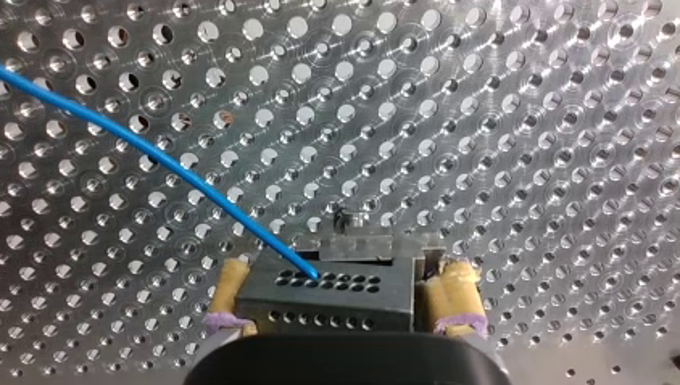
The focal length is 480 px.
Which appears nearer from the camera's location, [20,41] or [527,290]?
[20,41]

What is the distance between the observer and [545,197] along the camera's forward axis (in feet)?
0.848

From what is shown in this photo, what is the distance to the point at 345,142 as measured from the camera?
0.242 metres

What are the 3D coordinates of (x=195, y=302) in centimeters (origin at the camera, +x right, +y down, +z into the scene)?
(-8.2, 6.2, 27.6)

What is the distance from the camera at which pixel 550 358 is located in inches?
12.00

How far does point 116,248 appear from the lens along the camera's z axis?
26.2 centimetres

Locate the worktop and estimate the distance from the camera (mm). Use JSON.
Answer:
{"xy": [521, 121], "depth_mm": 241}

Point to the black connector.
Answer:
(329, 293)

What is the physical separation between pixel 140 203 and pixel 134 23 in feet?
0.288

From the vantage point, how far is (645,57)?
0.757 feet

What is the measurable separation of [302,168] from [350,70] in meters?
0.054

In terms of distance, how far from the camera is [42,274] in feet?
0.874

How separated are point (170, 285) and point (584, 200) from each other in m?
0.231

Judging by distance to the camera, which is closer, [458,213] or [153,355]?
[458,213]

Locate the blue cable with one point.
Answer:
[160, 158]

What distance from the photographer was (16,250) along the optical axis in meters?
0.260

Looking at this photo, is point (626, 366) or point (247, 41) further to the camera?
point (626, 366)

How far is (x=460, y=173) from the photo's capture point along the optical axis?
0.825ft

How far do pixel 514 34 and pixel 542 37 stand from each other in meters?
0.013

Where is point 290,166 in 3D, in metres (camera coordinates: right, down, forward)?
(-0.025, -0.013, 0.246)
